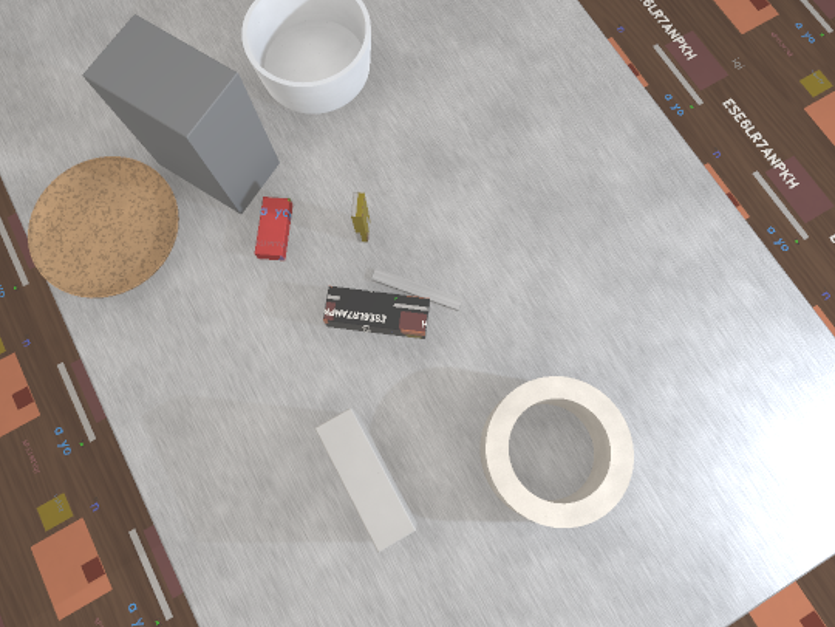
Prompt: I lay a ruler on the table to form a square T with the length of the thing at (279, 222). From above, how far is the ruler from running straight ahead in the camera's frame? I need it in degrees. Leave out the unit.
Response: 85

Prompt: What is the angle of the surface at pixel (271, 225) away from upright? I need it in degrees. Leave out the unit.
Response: 90

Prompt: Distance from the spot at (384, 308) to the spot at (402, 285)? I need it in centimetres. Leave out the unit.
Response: 4

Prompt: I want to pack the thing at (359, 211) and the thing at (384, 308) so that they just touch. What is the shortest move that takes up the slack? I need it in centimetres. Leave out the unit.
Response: 5

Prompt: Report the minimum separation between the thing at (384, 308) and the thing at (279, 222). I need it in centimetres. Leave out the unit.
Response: 5

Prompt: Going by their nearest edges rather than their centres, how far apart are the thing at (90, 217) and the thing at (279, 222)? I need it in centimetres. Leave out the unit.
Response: 7

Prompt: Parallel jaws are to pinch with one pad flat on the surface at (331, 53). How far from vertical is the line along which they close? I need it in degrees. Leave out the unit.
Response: 0

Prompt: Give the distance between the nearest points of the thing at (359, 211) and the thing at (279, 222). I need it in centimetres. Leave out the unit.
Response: 6

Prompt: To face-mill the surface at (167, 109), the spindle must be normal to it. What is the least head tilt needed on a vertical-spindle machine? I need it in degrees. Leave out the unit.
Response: 0

